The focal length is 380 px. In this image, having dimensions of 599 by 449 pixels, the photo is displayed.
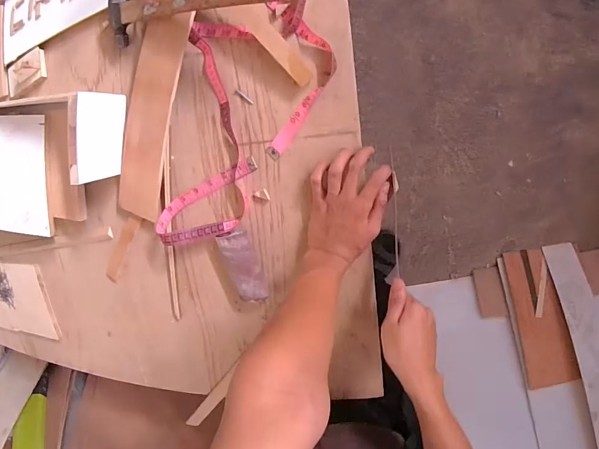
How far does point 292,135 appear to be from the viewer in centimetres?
49.6

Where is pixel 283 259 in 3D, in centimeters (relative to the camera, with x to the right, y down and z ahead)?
(-2.3, 5.0, 54.5)

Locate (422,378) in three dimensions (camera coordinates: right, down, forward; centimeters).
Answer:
(13.8, 18.6, 40.6)

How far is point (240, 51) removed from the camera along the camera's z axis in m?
0.48

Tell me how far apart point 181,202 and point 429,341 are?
0.40 m

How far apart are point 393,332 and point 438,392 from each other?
9.7cm

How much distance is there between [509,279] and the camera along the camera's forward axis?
3.803 ft

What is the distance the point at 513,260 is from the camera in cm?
120.5

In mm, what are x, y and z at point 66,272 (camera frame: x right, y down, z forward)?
(-453, 105, 629)

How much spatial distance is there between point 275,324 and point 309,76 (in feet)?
1.02

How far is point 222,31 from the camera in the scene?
1.554 feet

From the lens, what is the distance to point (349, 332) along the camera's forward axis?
0.56 meters

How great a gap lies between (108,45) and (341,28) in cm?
37.5

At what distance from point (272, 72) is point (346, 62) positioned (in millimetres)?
102

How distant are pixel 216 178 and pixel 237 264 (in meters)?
0.12

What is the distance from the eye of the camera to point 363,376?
570 mm

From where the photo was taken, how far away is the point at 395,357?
0.43 meters

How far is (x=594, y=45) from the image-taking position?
964mm
